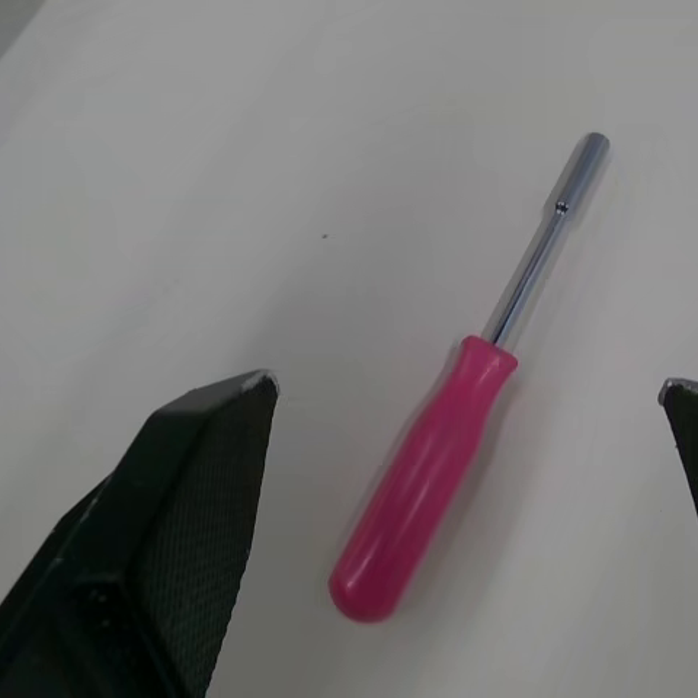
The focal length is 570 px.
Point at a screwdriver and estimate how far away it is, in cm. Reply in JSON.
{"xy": [388, 544], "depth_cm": 15.4}
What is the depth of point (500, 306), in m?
0.183
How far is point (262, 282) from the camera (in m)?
0.179
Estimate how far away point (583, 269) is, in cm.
18.8
